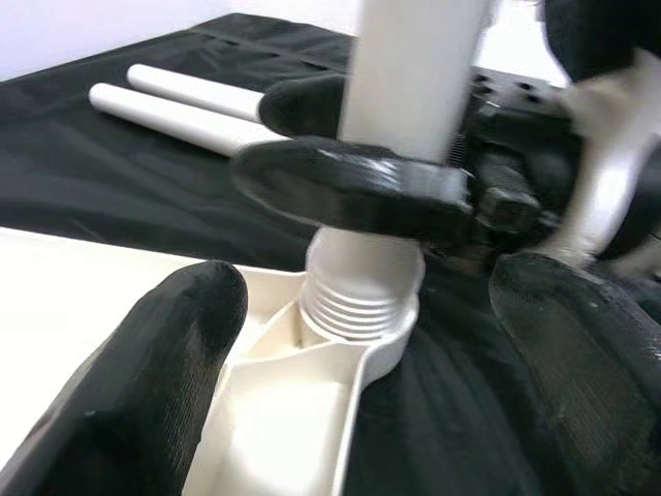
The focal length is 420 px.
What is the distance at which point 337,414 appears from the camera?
6.94 inches

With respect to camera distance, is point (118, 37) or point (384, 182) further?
point (118, 37)

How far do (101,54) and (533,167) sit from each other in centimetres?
55.7

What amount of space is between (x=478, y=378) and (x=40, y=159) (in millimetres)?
338

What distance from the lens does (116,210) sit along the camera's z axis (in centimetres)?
27.5

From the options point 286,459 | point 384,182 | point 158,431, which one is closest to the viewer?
point 158,431

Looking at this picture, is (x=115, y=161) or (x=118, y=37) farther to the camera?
(x=118, y=37)

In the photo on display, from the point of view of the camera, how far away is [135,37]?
1.803 feet

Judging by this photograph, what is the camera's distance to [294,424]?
0.569 ft

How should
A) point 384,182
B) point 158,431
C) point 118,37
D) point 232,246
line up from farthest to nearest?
point 118,37 > point 232,246 > point 384,182 > point 158,431

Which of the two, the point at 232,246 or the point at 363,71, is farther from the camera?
the point at 232,246

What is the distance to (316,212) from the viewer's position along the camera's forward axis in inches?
4.04

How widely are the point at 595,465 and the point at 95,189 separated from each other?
31.3cm

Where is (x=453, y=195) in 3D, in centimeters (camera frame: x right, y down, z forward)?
(3.0, -1.3, 10.4)

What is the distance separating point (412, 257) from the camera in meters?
0.16

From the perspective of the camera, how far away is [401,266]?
0.515 feet

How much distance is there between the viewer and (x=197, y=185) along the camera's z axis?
0.30 metres

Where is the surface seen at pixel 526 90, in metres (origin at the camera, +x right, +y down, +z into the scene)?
(0.062, -0.049, 0.132)

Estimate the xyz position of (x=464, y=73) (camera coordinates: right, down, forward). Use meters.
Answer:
(0.036, -0.047, 0.114)

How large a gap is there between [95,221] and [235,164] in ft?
0.65

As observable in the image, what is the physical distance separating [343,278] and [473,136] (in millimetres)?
68

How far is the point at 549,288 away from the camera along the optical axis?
0.08 meters
